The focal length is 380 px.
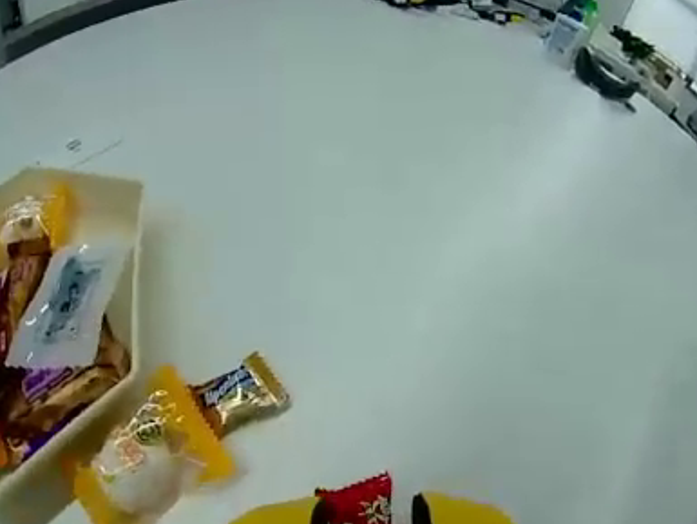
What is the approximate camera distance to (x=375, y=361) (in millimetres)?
175

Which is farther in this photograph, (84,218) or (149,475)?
(84,218)

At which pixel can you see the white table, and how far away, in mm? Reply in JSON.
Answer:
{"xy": [466, 240], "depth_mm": 242}

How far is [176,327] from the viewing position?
0.557 feet

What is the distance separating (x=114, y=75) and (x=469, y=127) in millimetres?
411

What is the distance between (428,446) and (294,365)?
2.79 inches

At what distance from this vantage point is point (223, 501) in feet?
0.402

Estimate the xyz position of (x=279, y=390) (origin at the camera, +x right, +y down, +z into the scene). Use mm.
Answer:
(-30, 54, 154)

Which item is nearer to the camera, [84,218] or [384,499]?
[384,499]

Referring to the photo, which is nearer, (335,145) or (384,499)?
(384,499)

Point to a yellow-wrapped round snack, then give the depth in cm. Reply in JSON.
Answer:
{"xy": [147, 454], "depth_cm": 11.4}

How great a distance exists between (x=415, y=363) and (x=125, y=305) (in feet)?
0.456

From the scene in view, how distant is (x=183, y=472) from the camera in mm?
121

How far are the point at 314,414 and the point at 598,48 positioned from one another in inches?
123.42

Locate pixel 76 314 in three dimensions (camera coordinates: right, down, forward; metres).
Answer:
(-0.125, 0.018, 0.143)

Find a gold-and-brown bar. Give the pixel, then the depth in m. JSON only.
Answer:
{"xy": [241, 394], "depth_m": 0.147}

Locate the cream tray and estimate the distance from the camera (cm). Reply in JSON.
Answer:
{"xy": [114, 194], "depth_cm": 18.7}

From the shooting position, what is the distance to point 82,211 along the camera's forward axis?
0.192 m

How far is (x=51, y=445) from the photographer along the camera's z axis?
0.314 ft

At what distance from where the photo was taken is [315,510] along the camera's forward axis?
0.090 meters

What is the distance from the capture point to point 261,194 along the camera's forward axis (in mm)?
239
